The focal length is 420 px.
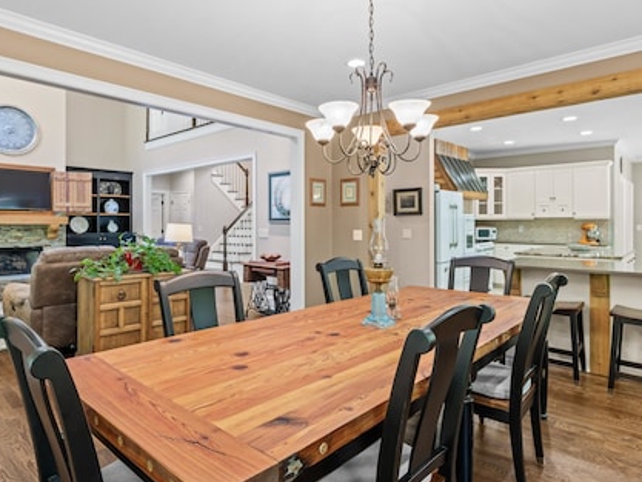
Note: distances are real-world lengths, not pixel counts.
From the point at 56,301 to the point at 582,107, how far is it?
5745 mm

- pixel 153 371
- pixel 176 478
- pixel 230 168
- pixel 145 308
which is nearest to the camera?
pixel 176 478

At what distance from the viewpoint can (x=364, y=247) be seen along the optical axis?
195 inches

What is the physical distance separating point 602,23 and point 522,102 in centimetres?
90

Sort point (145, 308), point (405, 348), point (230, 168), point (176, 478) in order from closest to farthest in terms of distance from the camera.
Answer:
point (176, 478), point (405, 348), point (145, 308), point (230, 168)

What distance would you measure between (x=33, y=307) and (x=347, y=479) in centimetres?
360

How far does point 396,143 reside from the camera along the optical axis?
4.85 m

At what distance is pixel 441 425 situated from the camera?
153 cm

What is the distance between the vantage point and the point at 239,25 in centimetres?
280

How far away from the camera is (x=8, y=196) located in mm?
7213

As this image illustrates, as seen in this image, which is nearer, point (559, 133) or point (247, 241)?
point (559, 133)

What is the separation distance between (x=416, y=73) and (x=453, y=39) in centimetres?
71

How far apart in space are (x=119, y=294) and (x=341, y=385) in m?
2.90

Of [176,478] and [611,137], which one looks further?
[611,137]

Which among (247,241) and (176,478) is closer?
(176,478)

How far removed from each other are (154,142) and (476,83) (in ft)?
23.6

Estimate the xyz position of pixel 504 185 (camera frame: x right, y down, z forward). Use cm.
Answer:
(318, -99, 747)

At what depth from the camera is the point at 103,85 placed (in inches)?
121

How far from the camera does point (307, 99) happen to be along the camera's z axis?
4534mm

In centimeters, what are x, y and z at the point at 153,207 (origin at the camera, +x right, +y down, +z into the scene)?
(-428, -87, 1028)

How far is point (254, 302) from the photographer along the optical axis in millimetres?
6096

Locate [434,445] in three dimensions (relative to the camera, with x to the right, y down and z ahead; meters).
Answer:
(0.37, 0.68, 1.44)

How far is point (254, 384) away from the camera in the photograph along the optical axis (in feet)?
4.35
